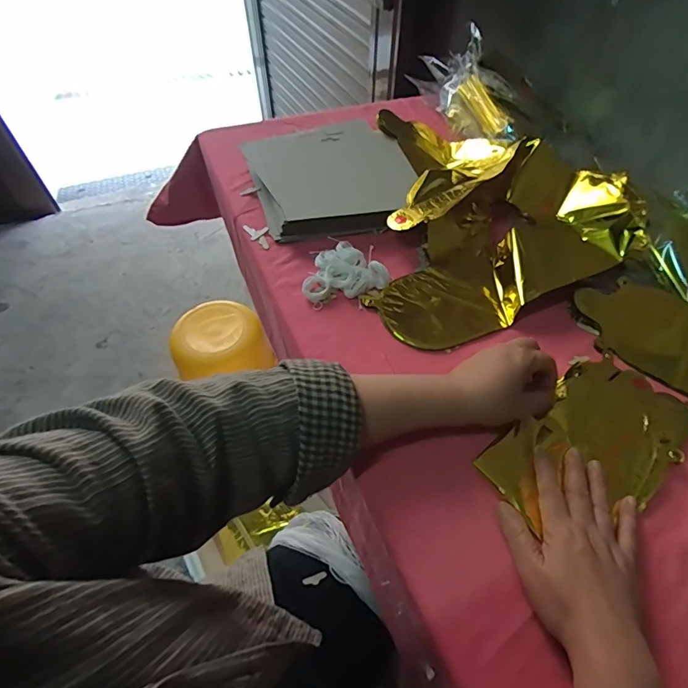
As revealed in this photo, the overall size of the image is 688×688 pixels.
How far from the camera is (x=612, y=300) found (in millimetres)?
494

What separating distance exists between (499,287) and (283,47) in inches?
53.98

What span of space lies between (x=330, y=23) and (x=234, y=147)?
1260mm

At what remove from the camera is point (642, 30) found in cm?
56.1

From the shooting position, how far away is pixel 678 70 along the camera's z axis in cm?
54.0

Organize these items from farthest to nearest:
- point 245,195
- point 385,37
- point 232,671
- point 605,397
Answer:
point 385,37 > point 245,195 > point 605,397 > point 232,671

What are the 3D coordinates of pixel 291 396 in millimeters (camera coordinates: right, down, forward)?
(-37, 38, 328)

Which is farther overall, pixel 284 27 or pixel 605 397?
pixel 284 27

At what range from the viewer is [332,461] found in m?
0.33

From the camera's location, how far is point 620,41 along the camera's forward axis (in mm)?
590

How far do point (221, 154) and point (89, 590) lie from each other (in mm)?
552

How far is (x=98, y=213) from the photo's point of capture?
68.70 inches

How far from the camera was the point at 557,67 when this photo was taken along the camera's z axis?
0.69m

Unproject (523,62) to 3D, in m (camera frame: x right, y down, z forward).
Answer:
(0.321, -0.502, 0.743)

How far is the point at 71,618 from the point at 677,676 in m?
0.39

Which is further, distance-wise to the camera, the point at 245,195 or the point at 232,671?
the point at 245,195

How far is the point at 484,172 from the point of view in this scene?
55.5 cm

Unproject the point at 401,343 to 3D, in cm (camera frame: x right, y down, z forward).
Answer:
(6.2, -0.1, 45.7)

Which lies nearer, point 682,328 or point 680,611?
point 680,611

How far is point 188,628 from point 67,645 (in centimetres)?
7.4

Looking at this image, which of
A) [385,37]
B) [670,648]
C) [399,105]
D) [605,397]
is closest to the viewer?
[670,648]

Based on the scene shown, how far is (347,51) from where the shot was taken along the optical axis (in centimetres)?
162.5

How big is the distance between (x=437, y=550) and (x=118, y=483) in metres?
0.23
